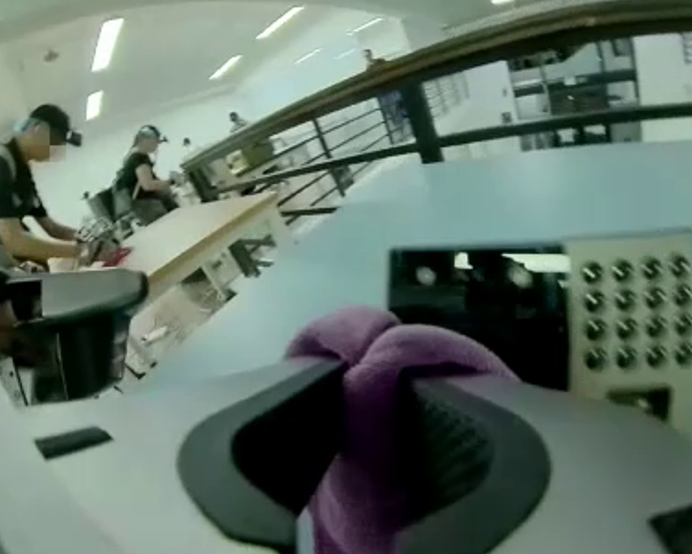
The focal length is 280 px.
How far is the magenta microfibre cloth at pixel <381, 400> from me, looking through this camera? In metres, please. 0.102 metres.
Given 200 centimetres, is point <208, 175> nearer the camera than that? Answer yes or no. Yes.
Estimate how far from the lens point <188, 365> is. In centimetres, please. 32.6 centimetres.
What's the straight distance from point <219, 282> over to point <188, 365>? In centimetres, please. 186.7 centimetres.
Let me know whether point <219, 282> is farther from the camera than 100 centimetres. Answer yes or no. Yes.
